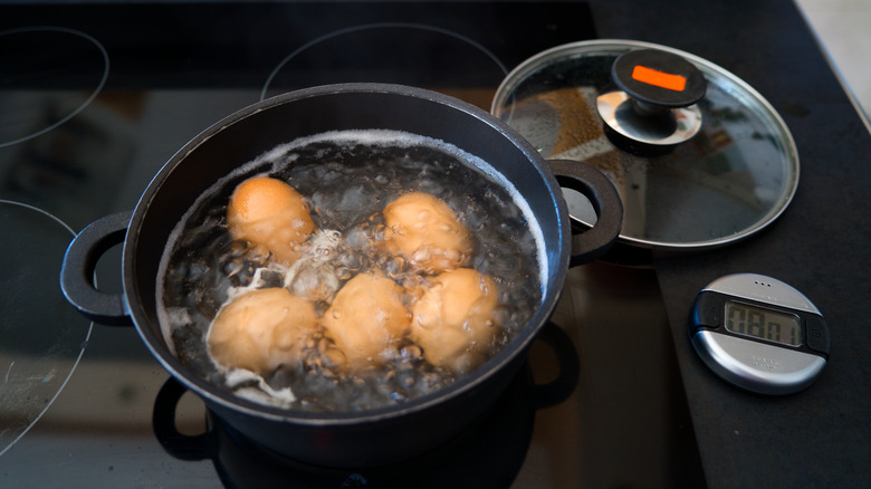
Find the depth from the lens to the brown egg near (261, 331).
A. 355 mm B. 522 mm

A

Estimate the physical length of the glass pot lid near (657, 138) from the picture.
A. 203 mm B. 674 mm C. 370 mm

A

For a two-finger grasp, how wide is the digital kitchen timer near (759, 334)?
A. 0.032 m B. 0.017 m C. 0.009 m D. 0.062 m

D

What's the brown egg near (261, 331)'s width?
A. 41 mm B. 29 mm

A

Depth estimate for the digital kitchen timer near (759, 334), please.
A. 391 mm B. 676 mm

A

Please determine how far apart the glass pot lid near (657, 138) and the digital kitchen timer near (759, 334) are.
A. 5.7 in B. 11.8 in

A

